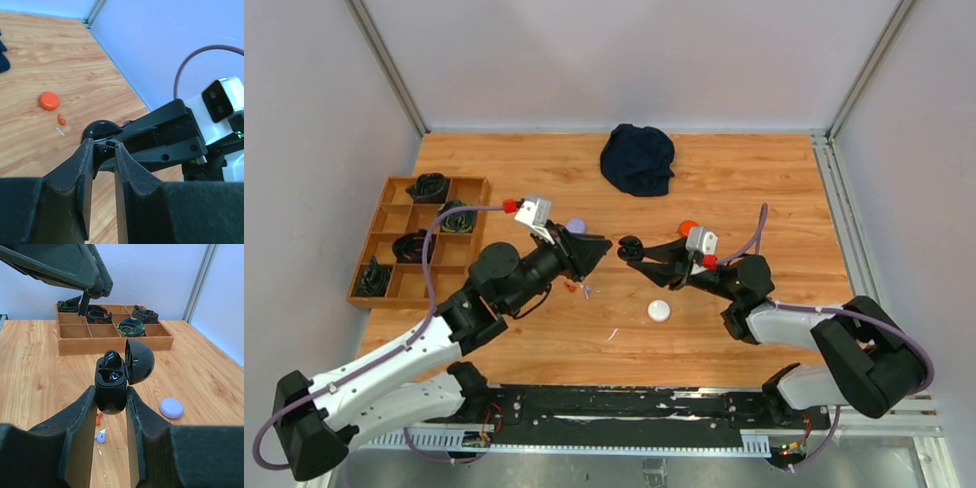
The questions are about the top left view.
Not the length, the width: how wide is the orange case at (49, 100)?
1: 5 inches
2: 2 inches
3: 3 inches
2: 2 inches

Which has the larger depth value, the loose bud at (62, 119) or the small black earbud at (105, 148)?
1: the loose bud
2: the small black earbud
1: the loose bud

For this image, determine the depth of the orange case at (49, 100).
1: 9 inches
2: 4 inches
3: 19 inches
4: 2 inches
3: 19 inches

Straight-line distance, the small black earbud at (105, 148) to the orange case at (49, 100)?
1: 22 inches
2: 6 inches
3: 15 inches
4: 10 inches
3: 15 inches

